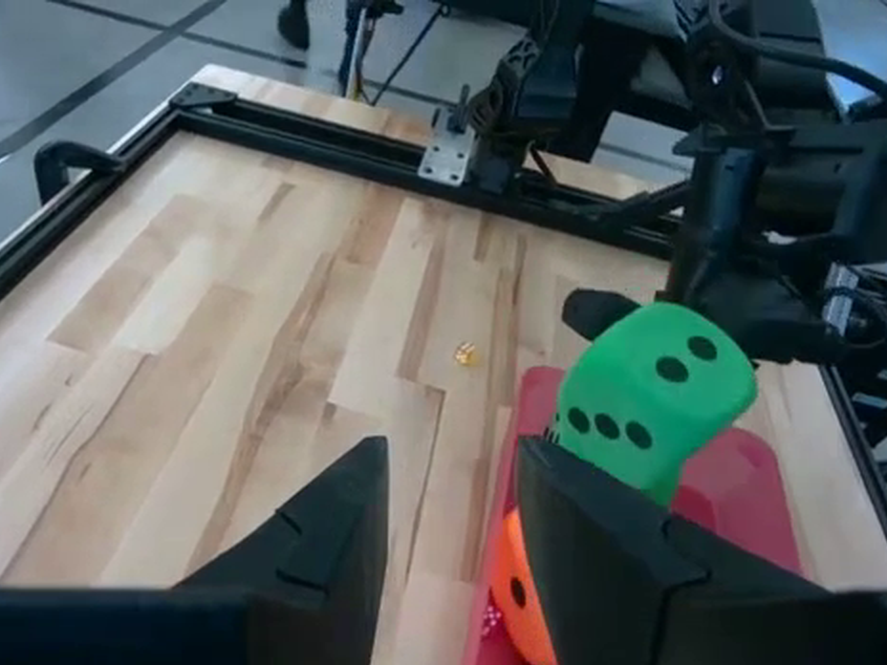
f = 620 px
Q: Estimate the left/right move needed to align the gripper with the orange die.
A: 0.054 metres right.
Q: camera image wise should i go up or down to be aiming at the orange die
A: Down.
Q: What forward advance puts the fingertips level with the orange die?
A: 0.180 metres.
